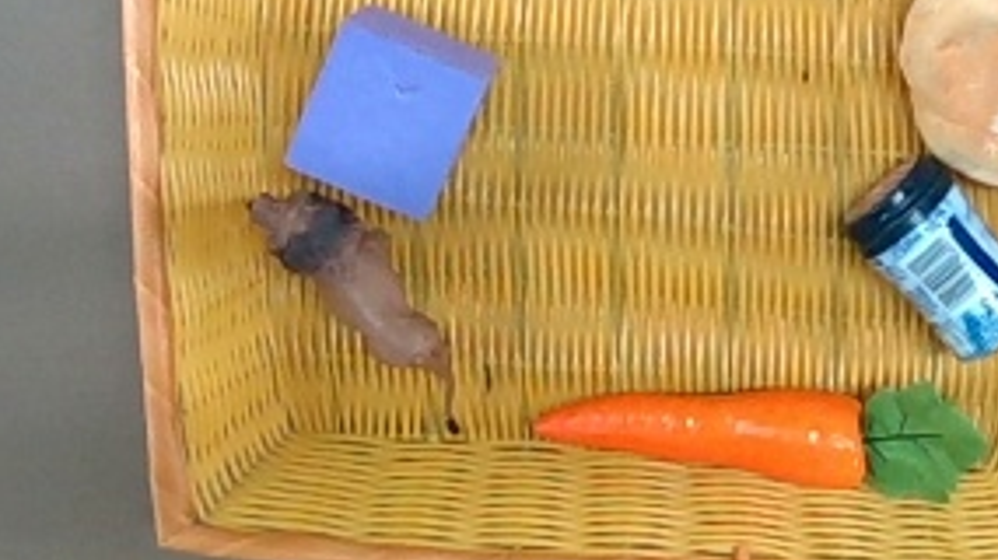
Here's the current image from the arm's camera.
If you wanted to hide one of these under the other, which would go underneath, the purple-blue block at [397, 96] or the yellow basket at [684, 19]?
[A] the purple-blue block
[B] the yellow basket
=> A
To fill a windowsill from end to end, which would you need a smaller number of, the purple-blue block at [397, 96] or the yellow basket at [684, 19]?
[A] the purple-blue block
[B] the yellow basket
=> B
